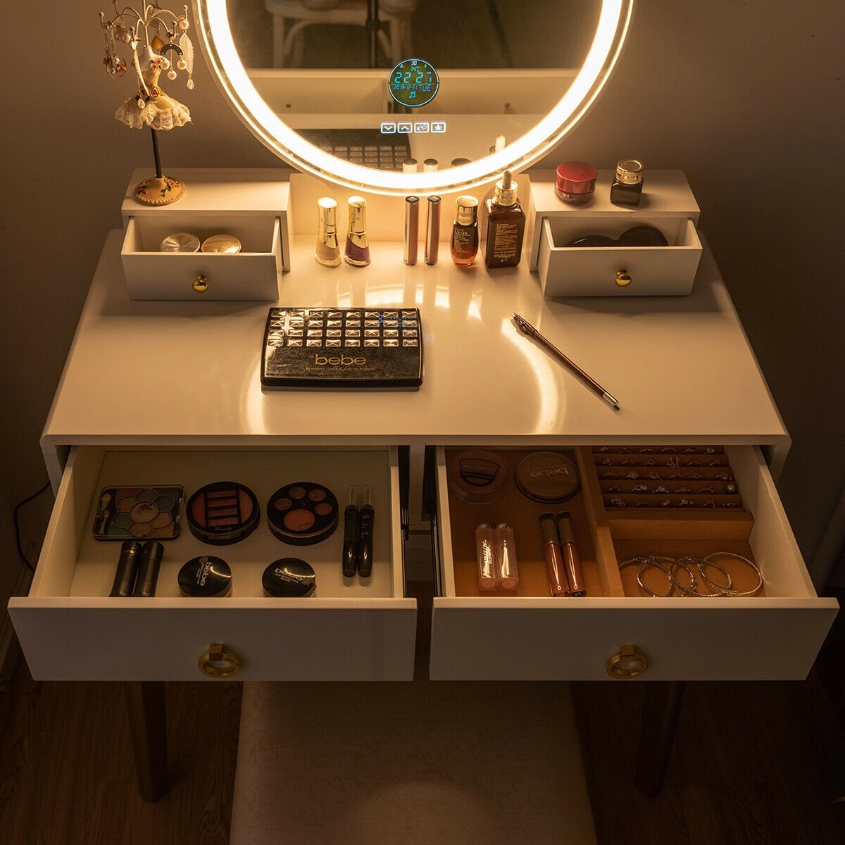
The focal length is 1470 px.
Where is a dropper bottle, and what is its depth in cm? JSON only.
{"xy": [503, 224], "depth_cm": 163.5}
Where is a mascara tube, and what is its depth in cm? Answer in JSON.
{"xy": [366, 536], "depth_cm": 151.8}
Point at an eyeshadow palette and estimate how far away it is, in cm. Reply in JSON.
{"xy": [342, 350], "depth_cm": 153.8}
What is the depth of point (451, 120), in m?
1.62
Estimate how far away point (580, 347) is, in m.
1.56
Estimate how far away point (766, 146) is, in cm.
169.9
